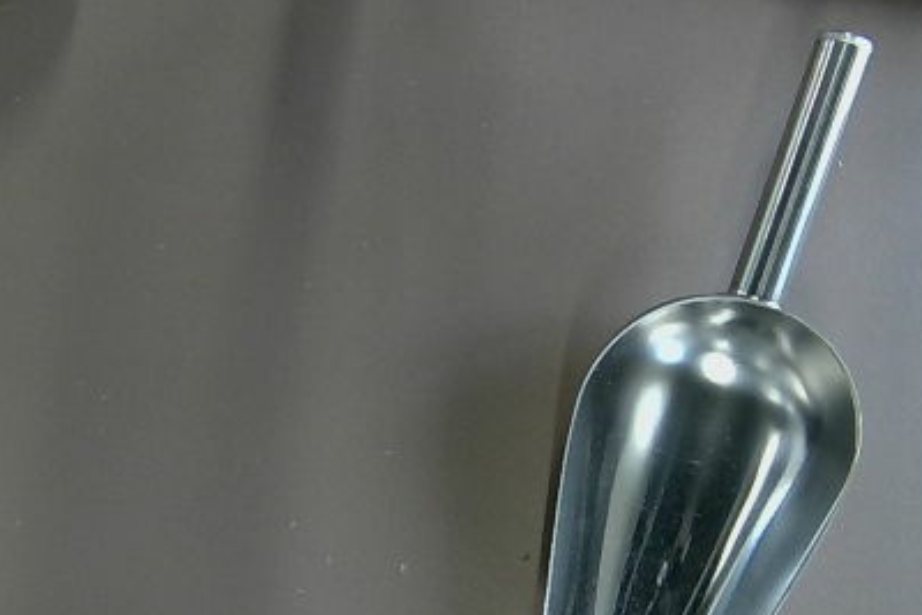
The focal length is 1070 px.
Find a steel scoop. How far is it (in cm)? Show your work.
Location: (713, 431)
Endpoints: (642, 316), (859, 418)
Span in the image = sqrt((859 - 642)^2 + (418 - 316)^2) = 240 px
Physical span ≈ 8.1 cm
Depth = focal length * physical span / span in the image = 1070 * 8.1 / 240 = 36.1 cm
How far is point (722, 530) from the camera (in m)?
0.376
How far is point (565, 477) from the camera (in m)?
0.376
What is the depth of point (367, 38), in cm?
40.3
